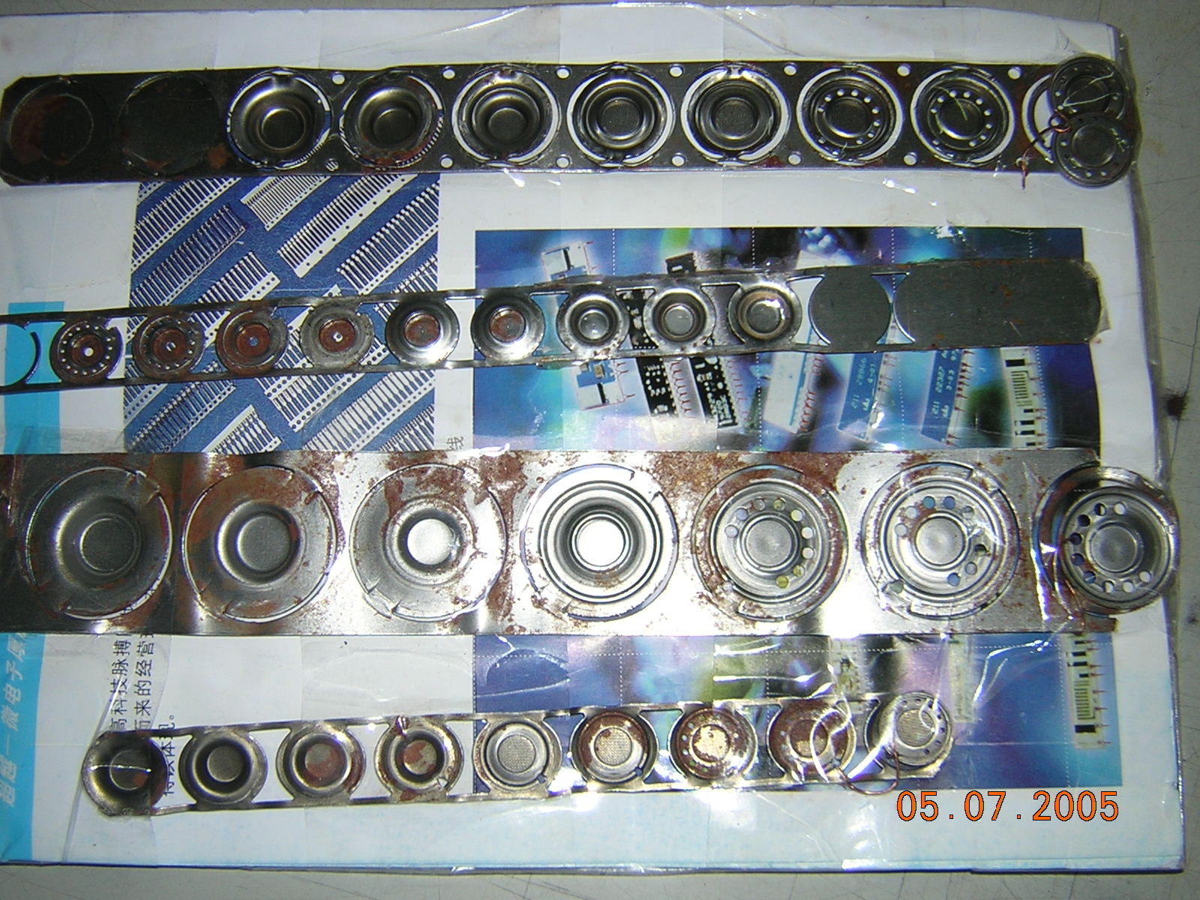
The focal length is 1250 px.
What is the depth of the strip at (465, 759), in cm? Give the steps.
Endpoints: (80, 765), (950, 738)
Actual size ≈ 20.1 cm
Size in pixels = √((950 − 80)² + (765 − 738)²) = 870 px
Distance = focal length × actual size / size in pixels = 1250 × 20.1 / 870 = 28.9 cm
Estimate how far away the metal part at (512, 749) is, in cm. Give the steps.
Endpoints: (80, 770), (950, 743)
Actual size ≈ 20.1 cm
Size in pixels = √((950 − 80)² + (770 − 743)²) = 870 px
Distance = focal length × actual size / size in pixels = 1250 × 20.1 / 870 = 28.9 cm
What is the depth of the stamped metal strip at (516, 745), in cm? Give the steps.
Endpoints: (83, 782), (953, 740)
Actual size ≈ 20.1 cm
Size in pixels = √((953 − 83)² + (782 − 740)²) = 871 px
Distance = focal length × actual size / size in pixels = 1250 × 20.1 / 871 = 28.8 cm
